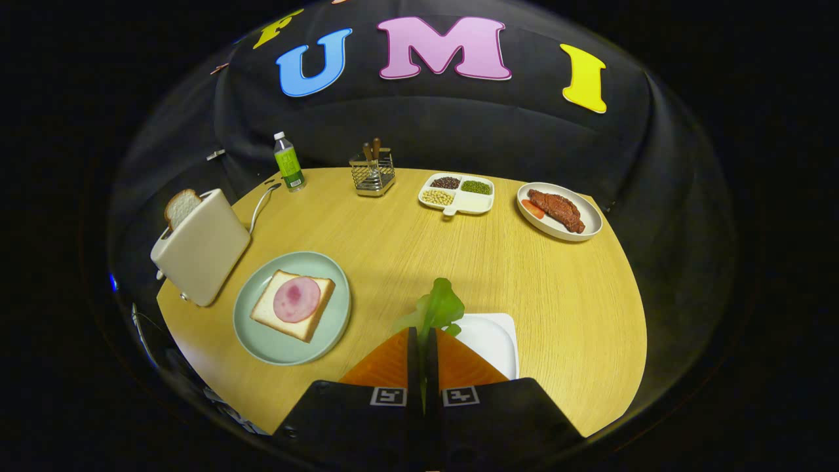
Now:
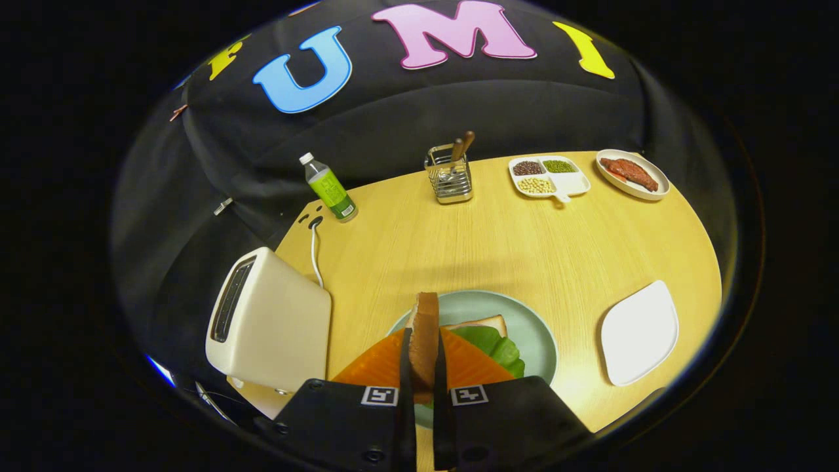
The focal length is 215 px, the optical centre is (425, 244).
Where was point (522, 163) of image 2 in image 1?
[445, 178]
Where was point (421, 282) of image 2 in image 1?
[306, 245]
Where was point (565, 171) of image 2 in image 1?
[478, 192]
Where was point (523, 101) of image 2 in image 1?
[480, 123]
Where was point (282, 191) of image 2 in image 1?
[263, 156]
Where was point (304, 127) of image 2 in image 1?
[295, 109]
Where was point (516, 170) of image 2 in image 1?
[434, 182]
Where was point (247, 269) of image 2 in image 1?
[202, 200]
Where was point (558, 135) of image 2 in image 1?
[506, 160]
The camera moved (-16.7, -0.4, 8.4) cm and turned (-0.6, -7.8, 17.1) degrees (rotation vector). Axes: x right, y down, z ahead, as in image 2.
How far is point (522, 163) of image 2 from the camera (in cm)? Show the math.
Match in image 1: (445, 178)
Lens distortion: too large to triangulate
Depth by eye ≈ 43.8 cm
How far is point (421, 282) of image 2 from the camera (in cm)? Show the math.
Match in image 1: (306, 245)
Lens distortion: too large to triangulate
Depth by eye ≈ 31.9 cm
